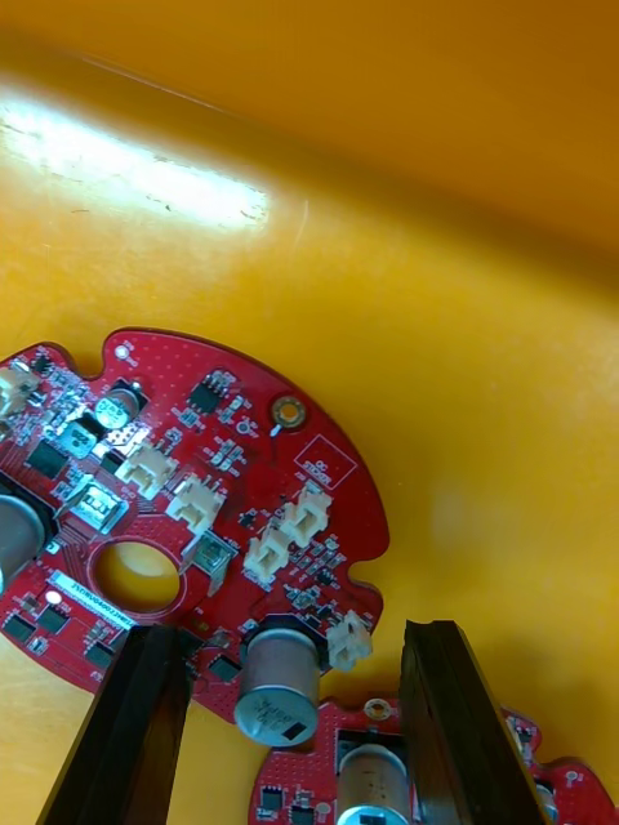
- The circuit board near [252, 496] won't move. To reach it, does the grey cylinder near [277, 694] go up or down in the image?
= up
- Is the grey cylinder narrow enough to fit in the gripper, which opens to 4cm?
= yes
